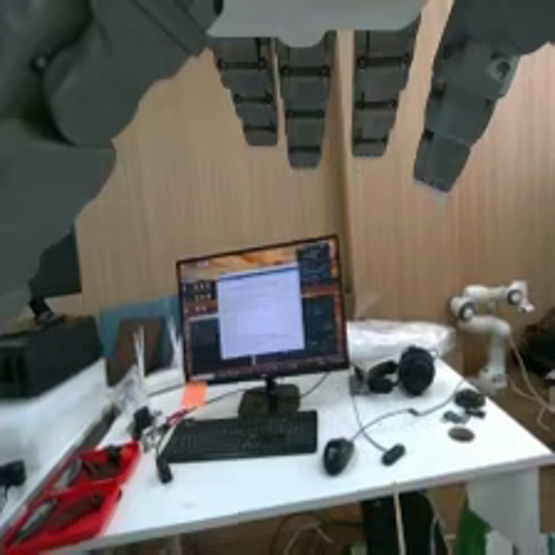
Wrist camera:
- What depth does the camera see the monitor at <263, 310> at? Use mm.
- Looks like 1081 mm.
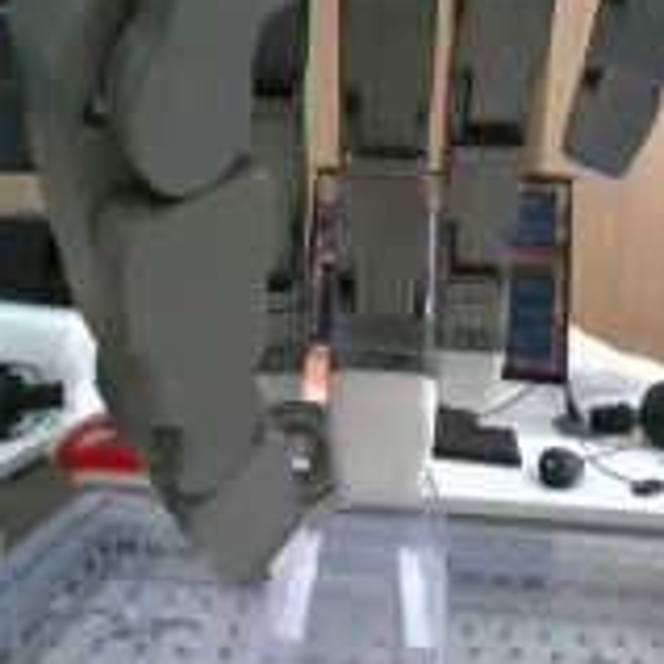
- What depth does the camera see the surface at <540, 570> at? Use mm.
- Looks like 443 mm.
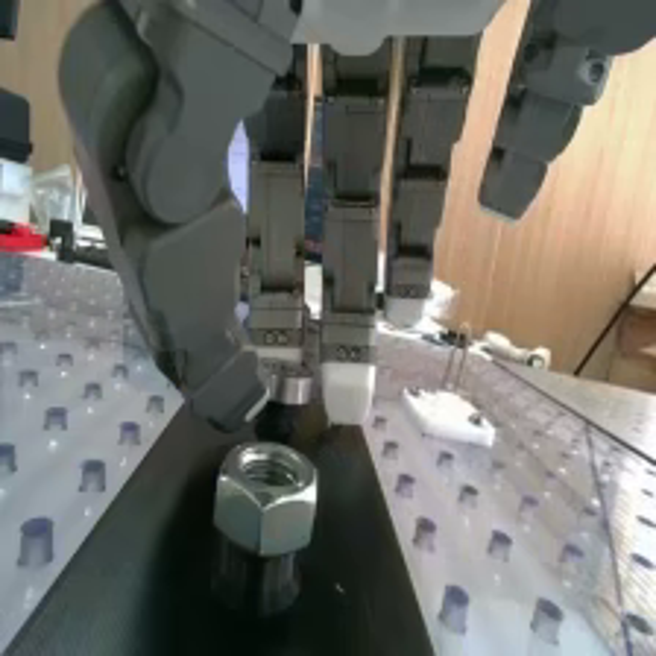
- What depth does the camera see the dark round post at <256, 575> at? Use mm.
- Looks like 72 mm.
